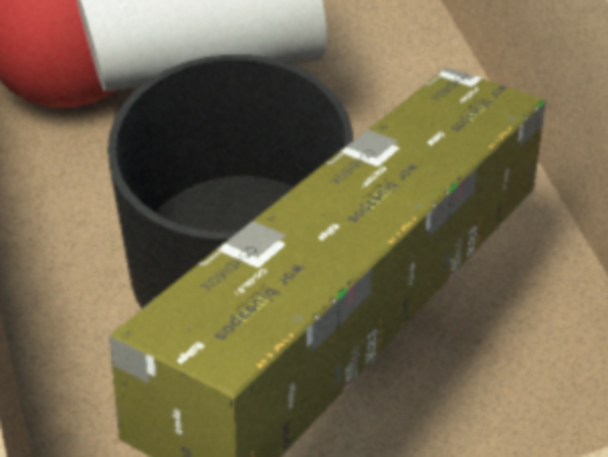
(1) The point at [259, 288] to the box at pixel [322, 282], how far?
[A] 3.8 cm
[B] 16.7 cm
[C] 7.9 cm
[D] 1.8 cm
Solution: [D] 1.8 cm
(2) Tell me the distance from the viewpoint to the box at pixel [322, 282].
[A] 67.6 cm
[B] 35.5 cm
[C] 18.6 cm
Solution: [B] 35.5 cm
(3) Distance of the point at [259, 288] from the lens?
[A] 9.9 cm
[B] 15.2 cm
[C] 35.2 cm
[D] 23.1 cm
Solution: [C] 35.2 cm
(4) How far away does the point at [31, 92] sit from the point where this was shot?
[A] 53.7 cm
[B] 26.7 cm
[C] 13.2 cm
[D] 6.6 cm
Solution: [A] 53.7 cm
